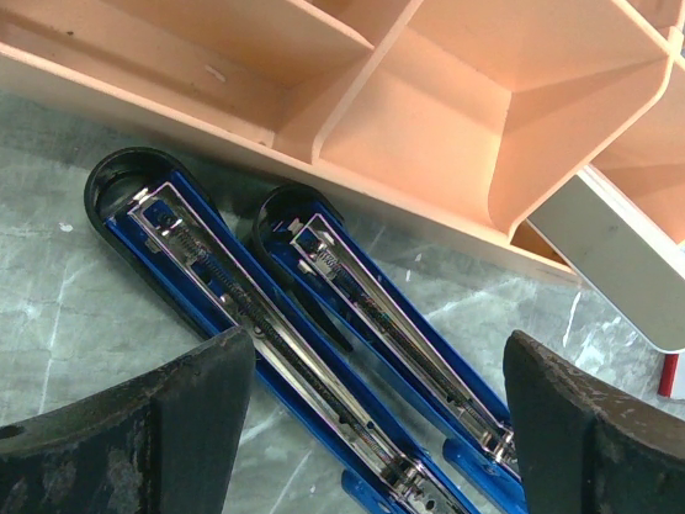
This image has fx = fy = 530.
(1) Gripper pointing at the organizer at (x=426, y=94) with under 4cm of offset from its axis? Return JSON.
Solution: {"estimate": true}
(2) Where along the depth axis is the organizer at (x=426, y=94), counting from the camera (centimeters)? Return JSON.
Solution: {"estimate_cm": 18.2}
